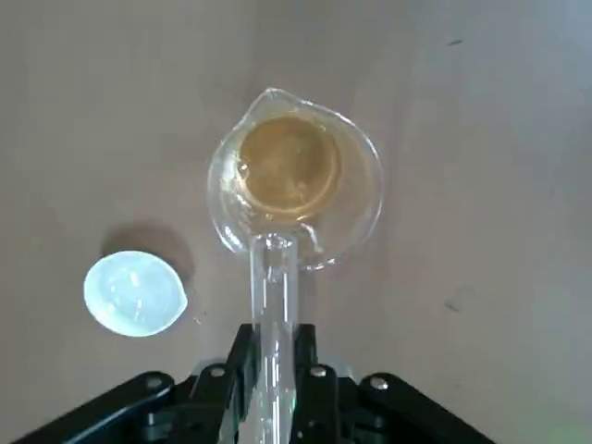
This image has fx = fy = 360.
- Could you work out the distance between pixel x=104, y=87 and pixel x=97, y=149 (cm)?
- 4.0 cm.
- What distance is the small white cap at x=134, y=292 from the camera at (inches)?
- 9.9 in.
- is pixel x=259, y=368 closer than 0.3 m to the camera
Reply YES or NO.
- YES.
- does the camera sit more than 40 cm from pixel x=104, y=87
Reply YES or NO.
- NO.
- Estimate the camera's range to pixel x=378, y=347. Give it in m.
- 0.316 m.
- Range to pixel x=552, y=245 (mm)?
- 300 mm.
